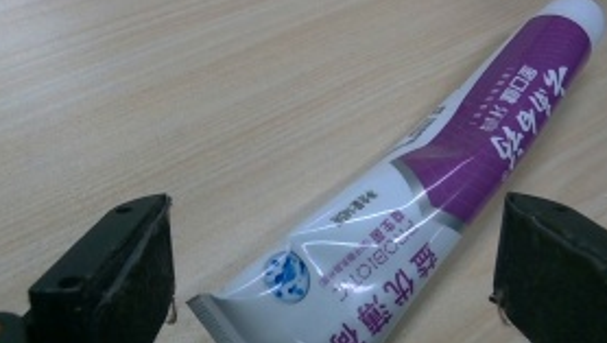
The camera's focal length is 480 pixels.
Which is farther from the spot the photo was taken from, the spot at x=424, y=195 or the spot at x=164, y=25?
spot at x=164, y=25

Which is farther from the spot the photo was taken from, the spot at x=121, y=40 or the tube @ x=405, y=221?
spot at x=121, y=40

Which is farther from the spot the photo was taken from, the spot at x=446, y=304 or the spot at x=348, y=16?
spot at x=348, y=16

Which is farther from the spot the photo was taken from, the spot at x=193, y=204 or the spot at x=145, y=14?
spot at x=145, y=14

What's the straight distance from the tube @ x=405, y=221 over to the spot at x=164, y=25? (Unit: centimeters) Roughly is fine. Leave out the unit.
13

